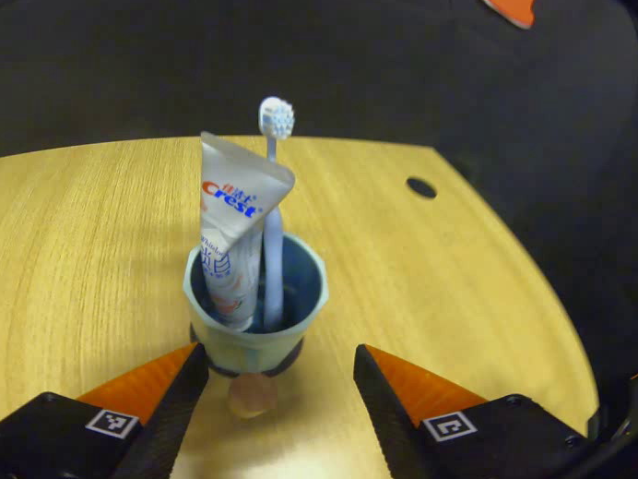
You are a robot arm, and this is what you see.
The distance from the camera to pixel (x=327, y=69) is 35 cm.
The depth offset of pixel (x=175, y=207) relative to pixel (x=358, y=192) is -8 cm.
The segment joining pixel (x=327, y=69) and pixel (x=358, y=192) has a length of 21 cm.
